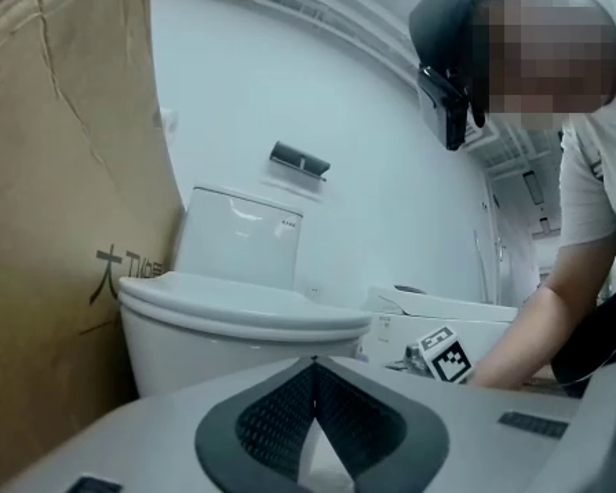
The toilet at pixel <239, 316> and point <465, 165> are 2.888 m apart.
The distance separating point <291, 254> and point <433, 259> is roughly 1.237 m.
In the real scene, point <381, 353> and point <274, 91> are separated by 1.415 m, point to point.
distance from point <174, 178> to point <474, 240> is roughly 2.483 m
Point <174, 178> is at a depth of 0.407 m.
